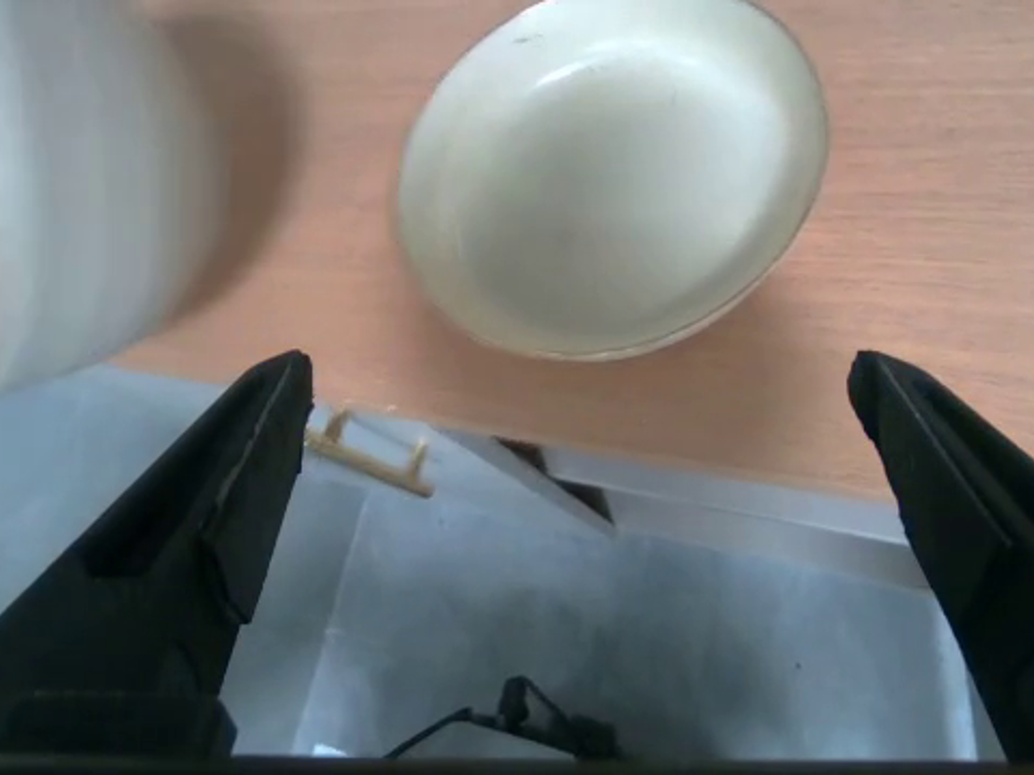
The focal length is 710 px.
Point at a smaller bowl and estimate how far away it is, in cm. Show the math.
Location: (615, 175)
Edges: (399, 180), (821, 180)
Apparent span = 821 - 399 = 422 px
Actual span: about 15.5 cm
Depth = focal length * actual span / apparent span = 710 * 15.5 / 422 = 26.1 cm
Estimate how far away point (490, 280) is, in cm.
26.5
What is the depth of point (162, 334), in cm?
29.8
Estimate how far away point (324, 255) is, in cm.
29.1
